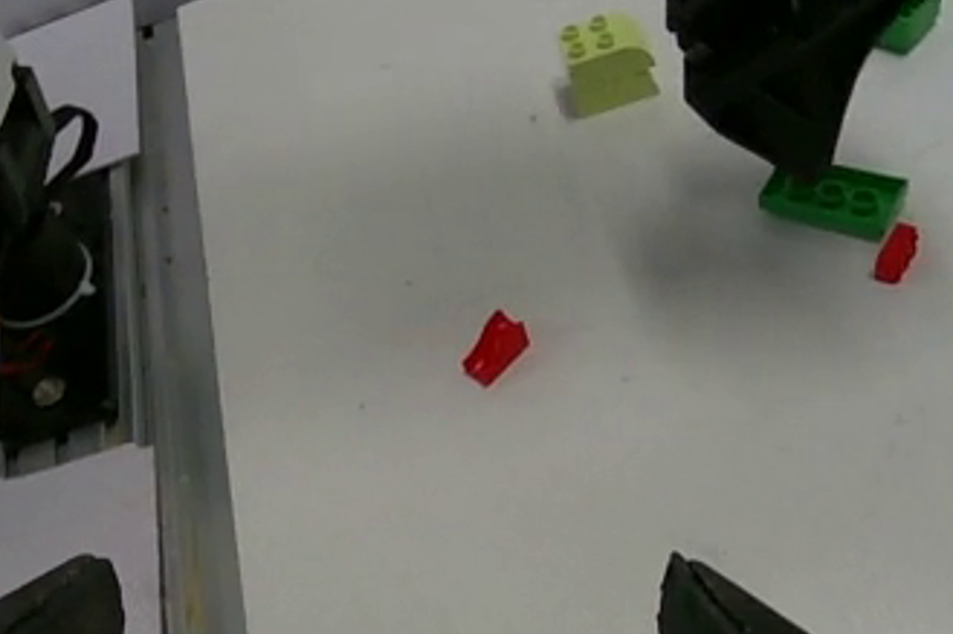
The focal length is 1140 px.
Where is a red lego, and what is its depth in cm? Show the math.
Pixel: (499, 348)
Opposite edges: (467, 374), (518, 322)
Span in the image = sqrt((518 - 467)**2 + (374 - 322)**2) = 73 px
Real span ~ 3.6 cm
Depth = focal length * real span / span in the image = 1140 * 3.6 / 73 = 56.2 cm
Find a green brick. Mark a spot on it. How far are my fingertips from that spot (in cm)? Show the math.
Where the fingertips would meet: at (390, 586), depth ~ 14.9 cm
Green brick: at (853, 204), depth ~ 54.7 cm
Ahead = object depth - fingertip depth = 54.7 - 14.9 = 39.8 cm
Right of the fingertips ~ 20.7 cm
Down from the fingertips ~ -14.0 cm
Total distance = sqrt(ahead**2 + right**2 + down**2) = sqrt(39.8**2 + 20.7**2 + (-14.0)**2) = 47.0 cm
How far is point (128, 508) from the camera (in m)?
0.578
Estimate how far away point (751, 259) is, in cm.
56.1
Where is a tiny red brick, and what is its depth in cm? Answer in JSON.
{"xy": [905, 241], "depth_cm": 52.3}
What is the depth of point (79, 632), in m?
0.132
